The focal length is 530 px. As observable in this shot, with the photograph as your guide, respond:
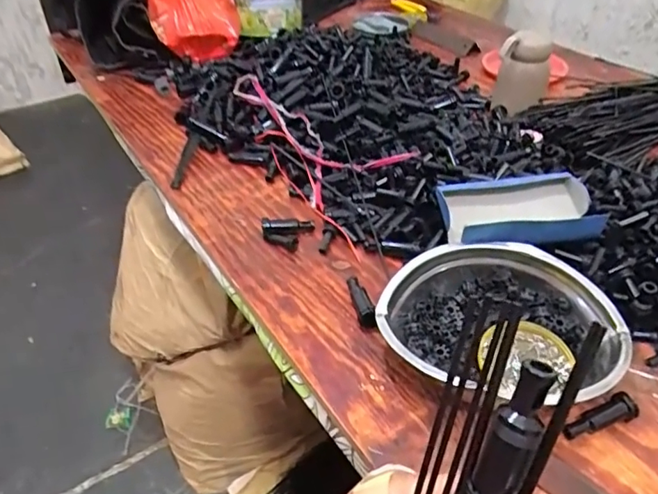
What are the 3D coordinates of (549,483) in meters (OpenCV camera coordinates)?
(0.177, 0.191, 0.427)

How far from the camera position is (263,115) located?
851 mm

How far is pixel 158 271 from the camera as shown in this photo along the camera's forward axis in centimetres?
102.9

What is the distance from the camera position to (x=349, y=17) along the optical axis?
1473mm

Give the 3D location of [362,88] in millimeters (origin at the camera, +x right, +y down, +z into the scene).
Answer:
(57, -270, 903)

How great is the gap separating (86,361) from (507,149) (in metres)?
1.340

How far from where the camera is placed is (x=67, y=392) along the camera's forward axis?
1492mm

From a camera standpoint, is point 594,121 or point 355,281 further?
point 594,121

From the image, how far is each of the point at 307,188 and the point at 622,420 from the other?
46.0 centimetres

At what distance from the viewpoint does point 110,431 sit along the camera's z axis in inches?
53.19

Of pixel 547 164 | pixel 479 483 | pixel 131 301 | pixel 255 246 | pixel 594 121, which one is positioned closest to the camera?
pixel 479 483

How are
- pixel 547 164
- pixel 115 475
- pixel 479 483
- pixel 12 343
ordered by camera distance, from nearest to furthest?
pixel 479 483 → pixel 547 164 → pixel 115 475 → pixel 12 343

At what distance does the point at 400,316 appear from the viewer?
1.765 feet

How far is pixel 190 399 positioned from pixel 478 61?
95.4 centimetres

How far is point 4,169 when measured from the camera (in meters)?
2.536

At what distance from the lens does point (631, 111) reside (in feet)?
2.907

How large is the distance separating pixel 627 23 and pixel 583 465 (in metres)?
2.248

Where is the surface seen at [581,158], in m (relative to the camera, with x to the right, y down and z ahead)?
(0.369, -0.129, 0.776)

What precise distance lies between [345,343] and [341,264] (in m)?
0.121

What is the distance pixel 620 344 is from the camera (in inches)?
18.88

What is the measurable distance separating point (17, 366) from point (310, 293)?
132.5 centimetres

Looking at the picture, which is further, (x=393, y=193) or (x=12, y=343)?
(x=12, y=343)
